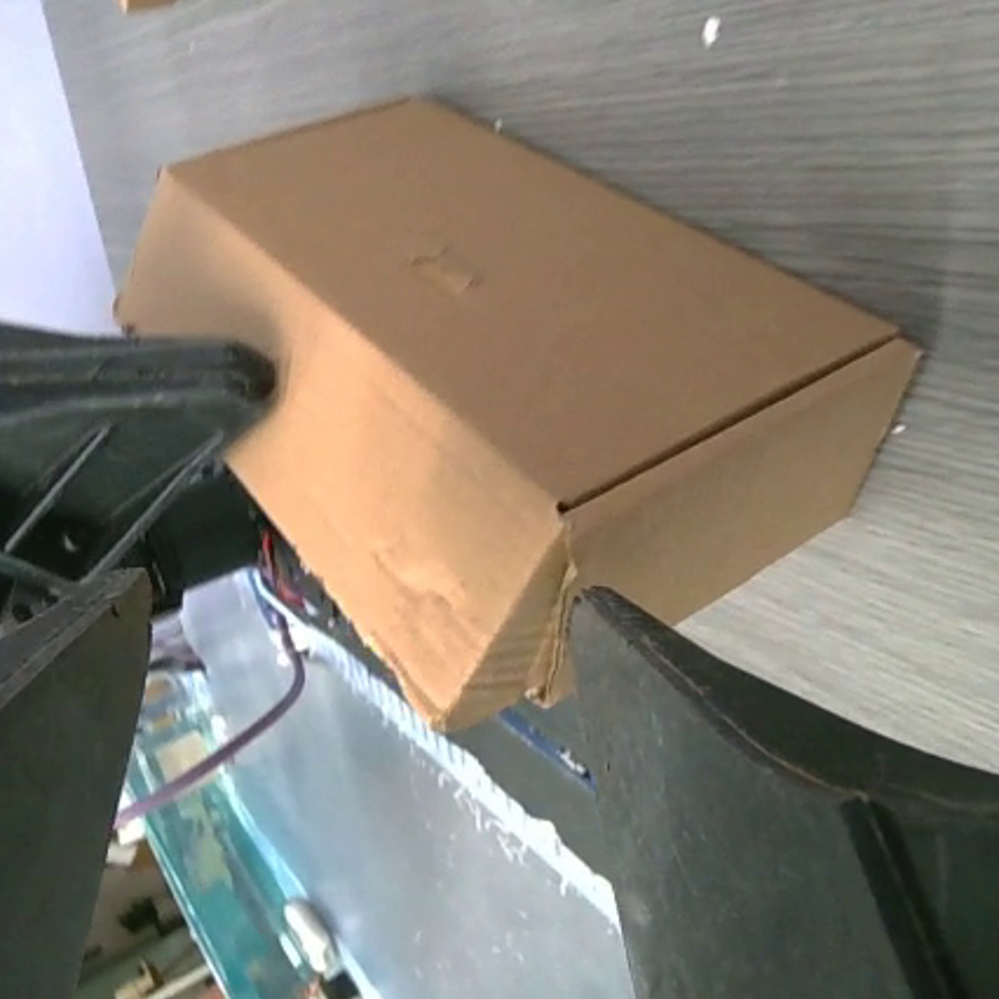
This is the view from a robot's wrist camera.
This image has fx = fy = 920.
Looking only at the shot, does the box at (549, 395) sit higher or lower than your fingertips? Higher
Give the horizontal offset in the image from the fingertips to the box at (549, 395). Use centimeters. Right by 3.5 cm
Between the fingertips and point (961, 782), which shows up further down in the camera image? Point (961, 782)
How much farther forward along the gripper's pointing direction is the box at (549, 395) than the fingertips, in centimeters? 4.0 cm
